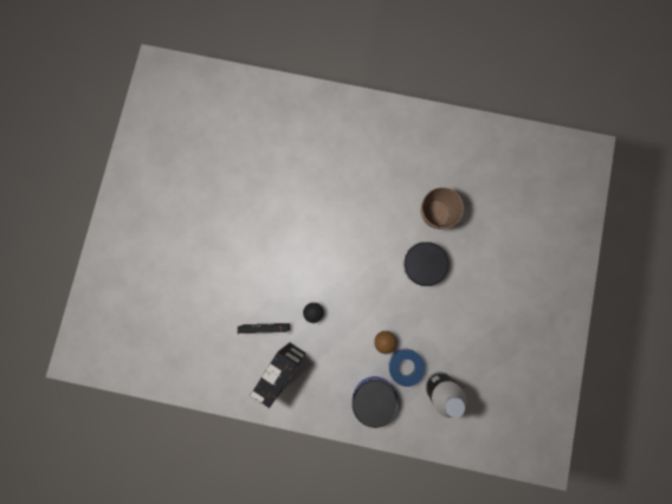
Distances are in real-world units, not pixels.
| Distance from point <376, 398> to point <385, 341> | 10 cm |
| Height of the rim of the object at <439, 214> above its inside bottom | 7 cm |
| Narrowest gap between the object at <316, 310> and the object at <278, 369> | 5 cm |
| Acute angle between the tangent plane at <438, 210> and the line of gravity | 89 deg |
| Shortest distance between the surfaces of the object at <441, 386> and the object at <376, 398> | 6 cm |
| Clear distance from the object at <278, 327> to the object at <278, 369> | 2 cm |
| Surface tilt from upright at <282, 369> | 90 deg |
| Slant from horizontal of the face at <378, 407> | 0 deg |
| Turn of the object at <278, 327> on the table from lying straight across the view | 2 deg |
